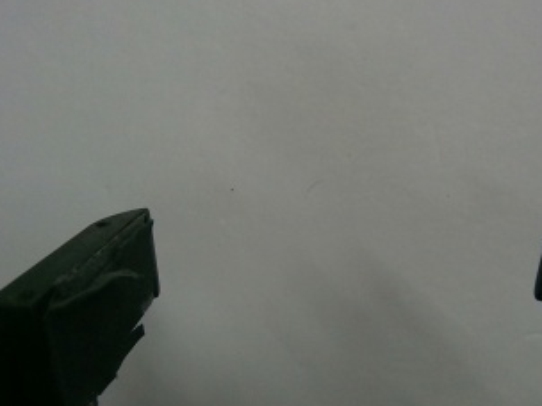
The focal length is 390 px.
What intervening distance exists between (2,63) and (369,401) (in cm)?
19.8

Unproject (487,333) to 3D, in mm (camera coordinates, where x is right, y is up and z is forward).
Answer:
(76, -46, 129)

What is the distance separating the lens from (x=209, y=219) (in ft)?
0.484

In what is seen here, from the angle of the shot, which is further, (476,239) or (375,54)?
(375,54)

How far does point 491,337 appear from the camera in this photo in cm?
12.9

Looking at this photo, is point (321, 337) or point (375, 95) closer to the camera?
point (321, 337)

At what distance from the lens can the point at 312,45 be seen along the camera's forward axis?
174mm

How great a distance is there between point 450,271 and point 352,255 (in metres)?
0.037

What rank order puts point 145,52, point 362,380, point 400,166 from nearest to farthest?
point 362,380 → point 400,166 → point 145,52

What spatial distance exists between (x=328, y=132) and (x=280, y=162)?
24 millimetres

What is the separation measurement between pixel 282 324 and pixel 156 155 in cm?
8.1

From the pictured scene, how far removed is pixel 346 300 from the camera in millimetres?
135

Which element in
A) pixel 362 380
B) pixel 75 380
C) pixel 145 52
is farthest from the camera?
pixel 145 52

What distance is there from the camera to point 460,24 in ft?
0.578

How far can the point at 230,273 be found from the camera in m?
0.141

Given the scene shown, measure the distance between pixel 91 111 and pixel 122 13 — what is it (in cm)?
5.3

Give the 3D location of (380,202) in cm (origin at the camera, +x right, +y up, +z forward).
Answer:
(4.3, 0.0, 14.7)

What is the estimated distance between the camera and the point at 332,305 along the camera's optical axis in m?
0.135

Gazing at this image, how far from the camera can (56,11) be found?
184mm

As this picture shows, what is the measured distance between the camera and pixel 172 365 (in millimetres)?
131

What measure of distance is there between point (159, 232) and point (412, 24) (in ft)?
0.482

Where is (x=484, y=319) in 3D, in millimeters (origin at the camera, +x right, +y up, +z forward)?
(76, -42, 131)

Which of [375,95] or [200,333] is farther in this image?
[375,95]
